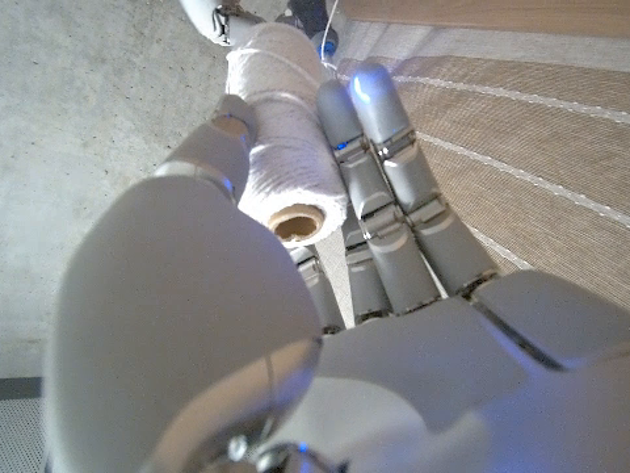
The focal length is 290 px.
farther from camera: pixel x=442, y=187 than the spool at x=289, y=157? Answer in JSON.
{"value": true}

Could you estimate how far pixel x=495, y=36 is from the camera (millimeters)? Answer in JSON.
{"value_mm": 566}

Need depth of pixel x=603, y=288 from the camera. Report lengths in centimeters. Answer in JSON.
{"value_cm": 36.7}

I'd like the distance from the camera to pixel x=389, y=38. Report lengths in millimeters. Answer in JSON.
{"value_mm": 814}

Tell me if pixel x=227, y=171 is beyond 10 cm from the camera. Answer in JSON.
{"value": false}

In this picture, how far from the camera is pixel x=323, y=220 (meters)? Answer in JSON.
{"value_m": 0.124}

